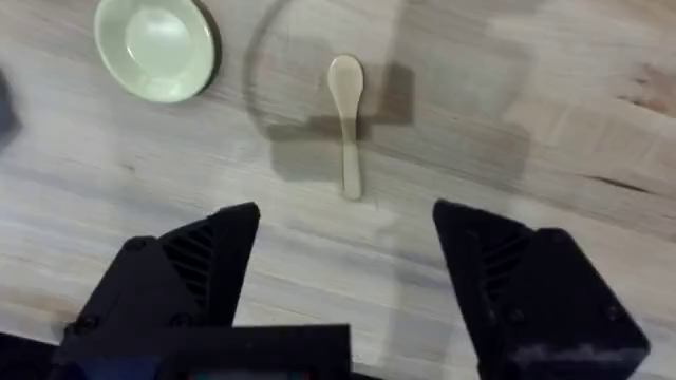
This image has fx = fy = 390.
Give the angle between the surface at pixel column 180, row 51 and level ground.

2 degrees.

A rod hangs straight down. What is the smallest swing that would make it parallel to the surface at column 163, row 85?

67 degrees.

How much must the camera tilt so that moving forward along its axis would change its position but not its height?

63 degrees.

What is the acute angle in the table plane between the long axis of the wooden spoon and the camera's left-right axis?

88 degrees.

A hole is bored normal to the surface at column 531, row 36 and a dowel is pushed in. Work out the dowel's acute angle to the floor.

90 degrees.

